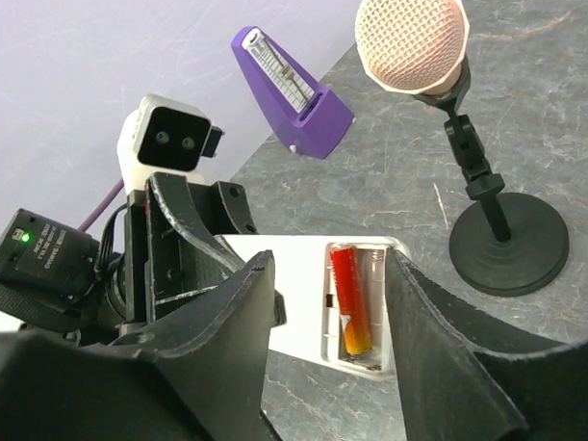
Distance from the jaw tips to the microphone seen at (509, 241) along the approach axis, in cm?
15.5 centimetres

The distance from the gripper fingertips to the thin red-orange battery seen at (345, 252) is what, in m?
0.014 metres

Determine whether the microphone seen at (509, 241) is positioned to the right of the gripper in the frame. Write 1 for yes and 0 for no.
1

